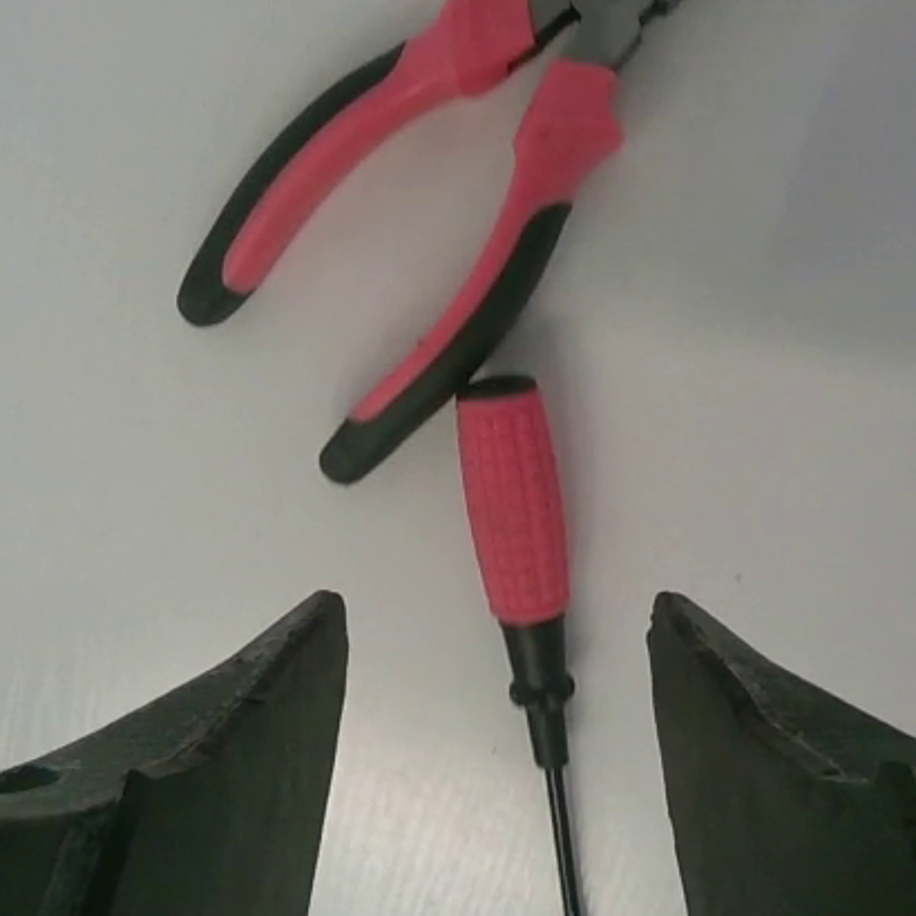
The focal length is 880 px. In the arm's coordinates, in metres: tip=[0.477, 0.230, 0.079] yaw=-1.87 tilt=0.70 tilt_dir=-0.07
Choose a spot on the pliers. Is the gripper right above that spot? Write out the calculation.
Pliers: at (492, 27)
Where the gripper would land: (538, 536)
Gap right in the picture ≈ -0.010 m
Gap up in the picture ≈ 0.107 m
Picture right, in the arm's axes = (cos(yaw), sin(yaw)) = (cos(-1.87), sin(-1.87)) = (-0.295, -0.956)
Picture up, in the arm's axes = (-sin(yaw), cos(yaw)) = (0.956, -0.295)
Move = gap right · picture right + gap up · picture up = -0.010 · (-0.295, -0.956) + 0.107 · (0.956, -0.295) = (0.105, -0.022) m
Target = tip + move = (0.477, 0.230) + (0.105, -0.022) = (0.582, 0.208) m
Distance to move = √(0.105² + (-0.022)²) = 0.107 m
Lined up (within 0.02 m)? 0.107 ≥ 0.02, so no
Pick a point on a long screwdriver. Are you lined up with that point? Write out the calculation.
Long screwdriver: at (508, 447)
Where the gripper would land: (538, 536)
Gap right in the picture ≈ -0.006 m
Gap up in the picture ≈ 0.020 m
Picture right, in the arm's axes = (cos(yaw), sin(yaw)) = (cos(-1.87), sin(-1.87)) = (-0.295, -0.956)
Picture up, in the arm's axes = (-sin(yaw), cos(yaw)) = (0.956, -0.295)
Move = gap right · picture right + gap up · picture up = -0.006 · (-0.295, -0.956) + 0.020 · (0.956, -0.295) = (0.021, 0.000) m
Target = tip + move = (0.477, 0.230) + (0.021, 0.000) = (0.498, 0.230) m
Distance to move = √(0.021² + 0.000²) = 0.021 m
Lined up (within 0.02 m)? 0.021 ≥ 0.02, so no
